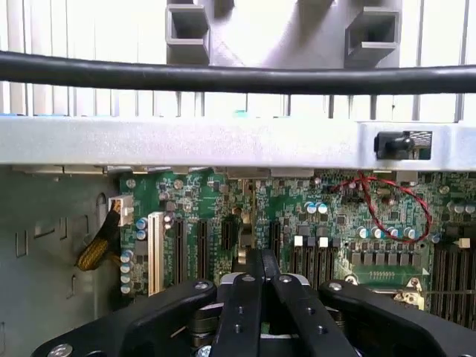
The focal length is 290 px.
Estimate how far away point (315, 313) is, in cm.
8.6
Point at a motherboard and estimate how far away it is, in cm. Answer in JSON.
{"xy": [195, 224], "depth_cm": 25.7}
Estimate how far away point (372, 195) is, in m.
0.250
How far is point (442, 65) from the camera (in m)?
0.267
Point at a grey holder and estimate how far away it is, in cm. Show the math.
Position in the image: (372, 33)
Opposite edges: (345, 37), (398, 37)
Span in the image = 398 - 345 = 53 px
Physical span ≈ 4.4 cm
Distance from the camera = focal length * physical span / span in the image = 290 * 4.4 / 53 = 24.1 cm
